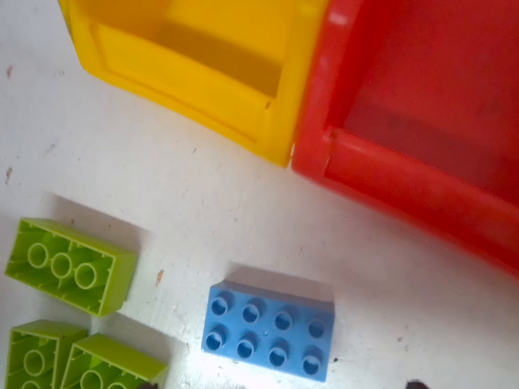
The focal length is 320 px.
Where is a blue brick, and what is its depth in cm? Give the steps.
Pixel: (268, 329)
Edges: (205, 316), (331, 343)
Span in pixels = sqrt((331 - 205)^2 + (343 - 316)^2) = 129 px
Actual span ≈ 6.4 cm
Distance from the camera = focal length * actual span / span in pixels = 320 * 6.4 / 129 = 15.9 cm
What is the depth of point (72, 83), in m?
0.204
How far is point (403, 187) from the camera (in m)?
0.127
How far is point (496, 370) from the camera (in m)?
0.156
